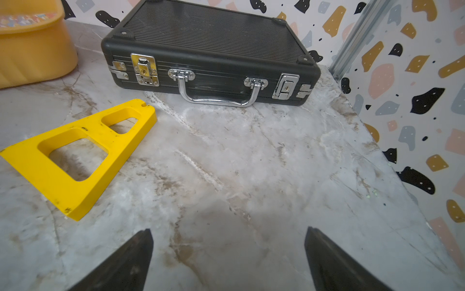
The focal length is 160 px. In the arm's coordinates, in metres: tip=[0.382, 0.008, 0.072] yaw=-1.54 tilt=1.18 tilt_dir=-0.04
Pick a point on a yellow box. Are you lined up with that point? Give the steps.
Yellow box: pixel (37, 51)
Going straight down, the gripper lands at: (219, 256)
Gap right in the picture ≈ -0.234 m
Gap up in the picture ≈ 0.184 m
Picture right, in the arm's axes = (cos(yaw), sin(yaw)) = (cos(-1.54), sin(-1.54)) = (0.031, -1.000)
Picture up, in the arm's axes = (-sin(yaw), cos(yaw)) = (1.000, 0.031)
Move = gap right * picture right + gap up * picture up = -0.234 * (0.031, -1.000) + 0.184 * (1.000, 0.031) = (0.177, 0.240) m
Goal = tip + move = (0.382, 0.008) + (0.177, 0.240) = (0.559, 0.248) m
Distance to move = sqrt(0.177^2 + 0.240^2) = 0.298 m
Lined up (within 0.02 m)? 0.298 >= 0.02, so no
